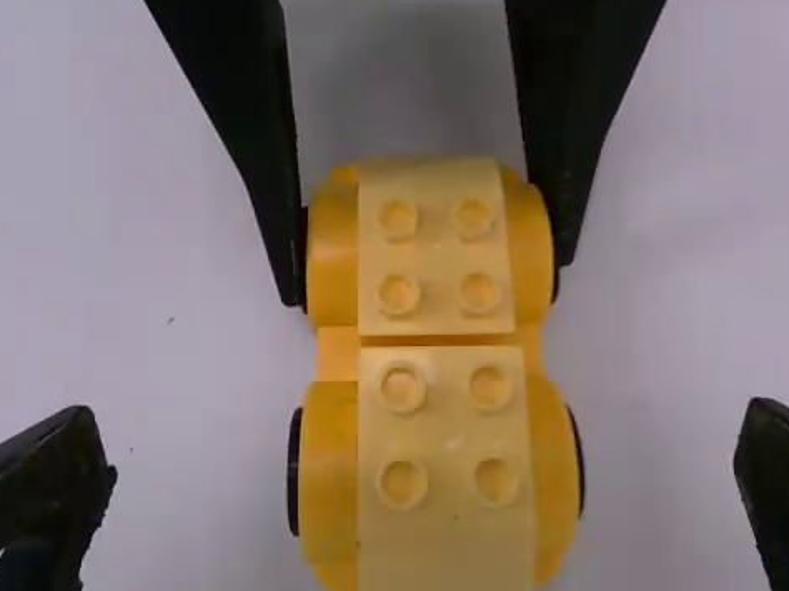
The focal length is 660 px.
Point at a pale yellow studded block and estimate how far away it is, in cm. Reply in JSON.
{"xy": [435, 262], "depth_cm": 13.4}
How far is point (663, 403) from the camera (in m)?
0.163
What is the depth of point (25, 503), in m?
0.077
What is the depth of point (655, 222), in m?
0.182
